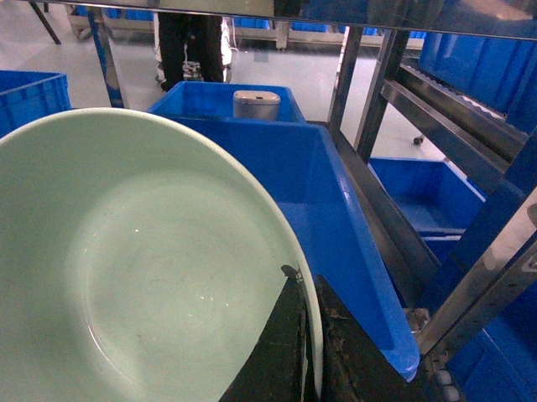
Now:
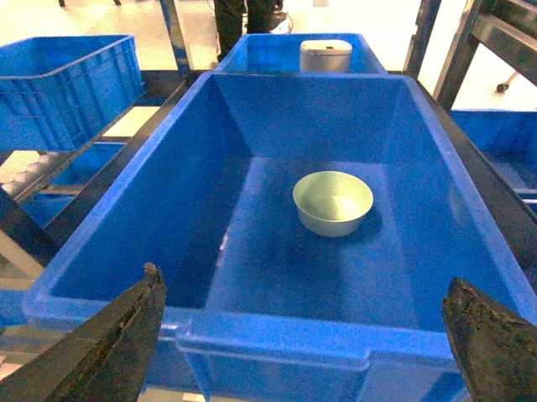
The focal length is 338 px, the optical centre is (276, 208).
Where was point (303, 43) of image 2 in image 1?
[235, 92]
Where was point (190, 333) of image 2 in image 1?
hidden
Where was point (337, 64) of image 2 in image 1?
[266, 112]
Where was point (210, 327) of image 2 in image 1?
hidden
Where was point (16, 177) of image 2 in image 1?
out of view
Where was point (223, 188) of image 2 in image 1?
hidden
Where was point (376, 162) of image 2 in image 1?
[299, 203]
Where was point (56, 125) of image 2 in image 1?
out of view
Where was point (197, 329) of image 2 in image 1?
hidden
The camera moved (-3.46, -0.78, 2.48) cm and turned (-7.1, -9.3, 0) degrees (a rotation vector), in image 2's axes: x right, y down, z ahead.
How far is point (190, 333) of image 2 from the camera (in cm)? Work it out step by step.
Match in image 1: hidden, so can't triangulate
Depth by eye ≈ 21.1 cm
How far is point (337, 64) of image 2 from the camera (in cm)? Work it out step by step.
Match in image 1: (266, 112)
Lens distortion: small
Corrected for the turn = (266, 112) rotated by (7.1, 9.3, 0) degrees = (322, 64)
Shift in x = 322 - 337 = -15 px
Pixels from centre = 322 - 276 = 46 px
Depth = (focal length × move right - pixels from centre × move ahead) / shift = (338 × (-3.46) - 46 × 2.48) / (-15) = (-1169.48 - 114.08) / (-15) = -1283.56 / (-15) = 85.6 cm
